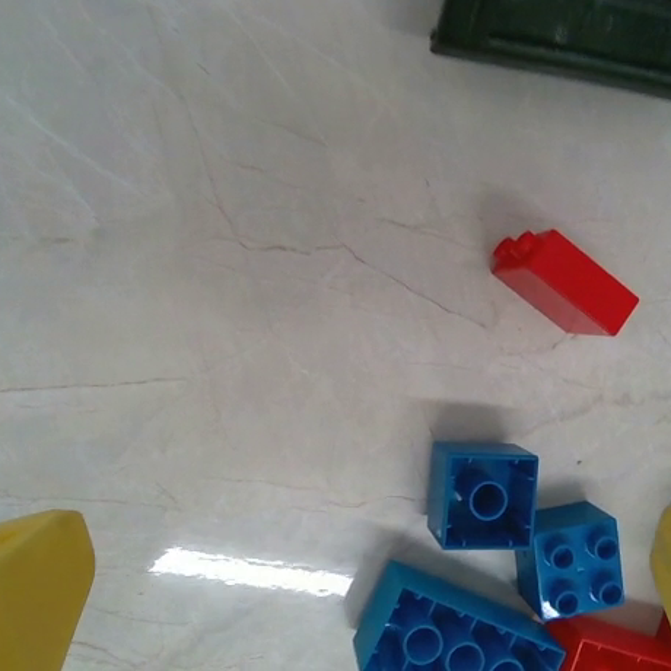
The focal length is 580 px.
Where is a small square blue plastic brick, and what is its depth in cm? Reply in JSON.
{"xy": [483, 482], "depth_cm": 18.8}
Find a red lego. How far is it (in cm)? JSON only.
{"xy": [544, 269], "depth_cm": 18.1}
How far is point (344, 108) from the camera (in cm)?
20.1
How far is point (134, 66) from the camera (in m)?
0.190
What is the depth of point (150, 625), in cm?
19.4
